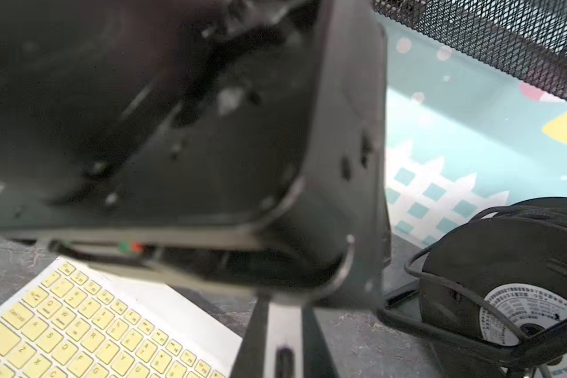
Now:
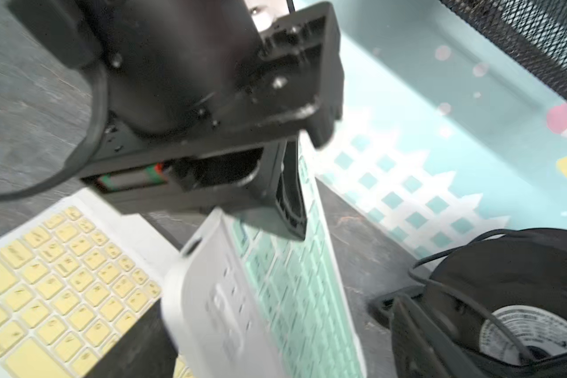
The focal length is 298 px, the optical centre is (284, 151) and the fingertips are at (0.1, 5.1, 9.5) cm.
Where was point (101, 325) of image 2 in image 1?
[99, 369]
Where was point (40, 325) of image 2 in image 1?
[43, 377]
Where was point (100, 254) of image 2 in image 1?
[95, 302]
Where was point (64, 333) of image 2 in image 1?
out of view
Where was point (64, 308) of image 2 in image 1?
[64, 358]
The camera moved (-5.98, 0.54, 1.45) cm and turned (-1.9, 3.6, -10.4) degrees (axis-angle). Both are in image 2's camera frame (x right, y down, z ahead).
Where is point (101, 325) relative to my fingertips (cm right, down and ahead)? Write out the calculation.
Same point in image 1: (99, 369)
Lens distortion: small
Without the rotation = (99, 369) rotated by (1.9, -3.6, 10.4) degrees = (39, 325)
Parallax in x = 39 - 101 = -62 px
Pixels from centre = 39 - 284 = -245 px
Depth = (focal length * move right - pixels from centre * move ahead) / parallax = (298 * (-5.98) - (-245) * 1.45) / (-62) = (-1782.04 - (-355.25)) / (-62) = -1426.79 / (-62) = 23.0 cm
Right of the camera ~ -14.2 cm
Down from the camera ~ 12.7 cm
From the fingertips = (right, down, depth) - fingertips = (-14.2, 12.7, 23.0) - (0.1, 5.1, 9.5) = (-14.3, 7.6, 13.5) cm
Would the fingertips close on that exact spot? no
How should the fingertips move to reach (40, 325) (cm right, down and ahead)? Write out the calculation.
Same point in image 1: (43, 377)
Lens distortion: small
Without the rotation = (43, 377) rotated by (1.9, -3.6, 10.4) degrees = (-22, 324)
Parallax in x = -22 - 40 = -62 px
Pixels from centre = -22 - 284 = -306 px
Depth = (focal length * move right - pixels from centre * move ahead) / parallax = (298 * (-5.98) - (-306) * 1.45) / (-62) = (-1782.04 - (-443.7)) / (-62) = -1338.34 / (-62) = 21.6 cm
Right of the camera ~ -17.7 cm
Down from the camera ~ 11.8 cm
From the fingertips = (right, down, depth) - fingertips = (-17.7, 11.8, 21.6) - (0.1, 5.1, 9.5) = (-17.8, 6.7, 12.1) cm
Would the fingertips close on that exact spot? no
